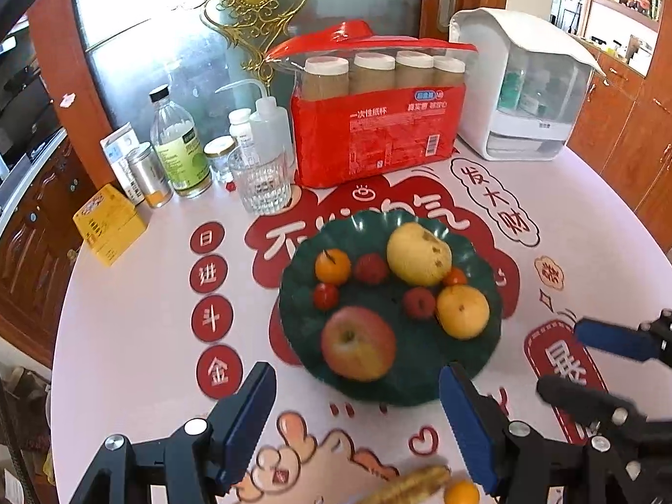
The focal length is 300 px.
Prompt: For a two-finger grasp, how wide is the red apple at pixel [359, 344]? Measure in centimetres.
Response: Around 6.6 cm

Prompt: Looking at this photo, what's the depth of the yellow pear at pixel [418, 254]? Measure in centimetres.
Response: Around 29.4 cm

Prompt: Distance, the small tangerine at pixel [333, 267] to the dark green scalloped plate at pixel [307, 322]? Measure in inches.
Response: Around 2.5 in

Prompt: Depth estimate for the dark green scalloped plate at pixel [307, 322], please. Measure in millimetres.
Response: Around 302 mm

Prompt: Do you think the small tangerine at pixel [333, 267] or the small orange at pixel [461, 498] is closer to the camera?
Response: The small orange

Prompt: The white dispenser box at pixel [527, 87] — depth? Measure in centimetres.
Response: Around 37.3 cm

